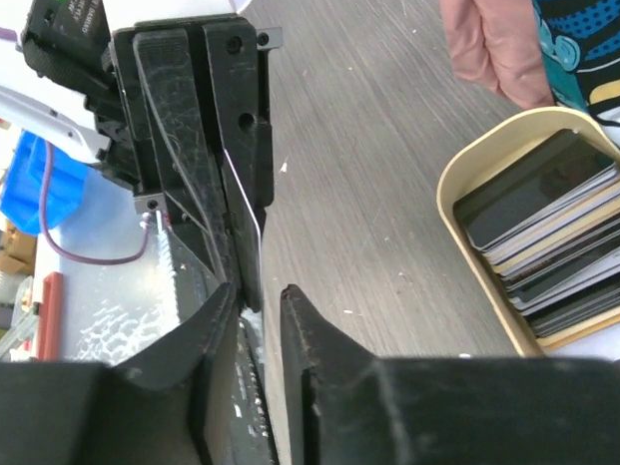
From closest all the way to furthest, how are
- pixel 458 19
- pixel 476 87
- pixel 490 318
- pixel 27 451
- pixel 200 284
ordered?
pixel 27 451, pixel 458 19, pixel 490 318, pixel 476 87, pixel 200 284

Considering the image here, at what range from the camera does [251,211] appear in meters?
0.181

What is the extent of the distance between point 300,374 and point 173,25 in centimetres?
16.1

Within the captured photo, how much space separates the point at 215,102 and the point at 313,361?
0.446 feet

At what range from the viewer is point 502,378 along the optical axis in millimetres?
35

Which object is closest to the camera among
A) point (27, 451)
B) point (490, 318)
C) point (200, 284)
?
point (27, 451)

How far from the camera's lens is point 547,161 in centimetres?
29.0

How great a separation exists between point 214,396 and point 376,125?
0.389 metres

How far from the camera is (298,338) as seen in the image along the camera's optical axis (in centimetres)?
9.2

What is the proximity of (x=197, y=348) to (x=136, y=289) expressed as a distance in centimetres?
58.1

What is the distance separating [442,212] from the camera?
30.7cm

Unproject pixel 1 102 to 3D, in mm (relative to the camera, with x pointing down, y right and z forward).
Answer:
(-121, -286, 372)

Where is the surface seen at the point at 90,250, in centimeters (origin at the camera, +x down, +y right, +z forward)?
(3.4, -40.6, 75.9)

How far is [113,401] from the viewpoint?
0.109 ft

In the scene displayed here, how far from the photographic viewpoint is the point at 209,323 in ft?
0.328

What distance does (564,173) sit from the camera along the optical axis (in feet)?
0.903

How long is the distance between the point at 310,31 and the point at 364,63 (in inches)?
4.71

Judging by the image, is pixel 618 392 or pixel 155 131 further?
pixel 155 131

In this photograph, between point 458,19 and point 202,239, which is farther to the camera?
point 458,19

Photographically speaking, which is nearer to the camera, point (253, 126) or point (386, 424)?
point (386, 424)

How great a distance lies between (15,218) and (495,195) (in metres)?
0.908

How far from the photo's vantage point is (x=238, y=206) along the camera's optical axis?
182 mm

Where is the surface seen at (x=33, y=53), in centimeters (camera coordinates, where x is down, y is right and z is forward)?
(-10.3, -15.8, 23.2)
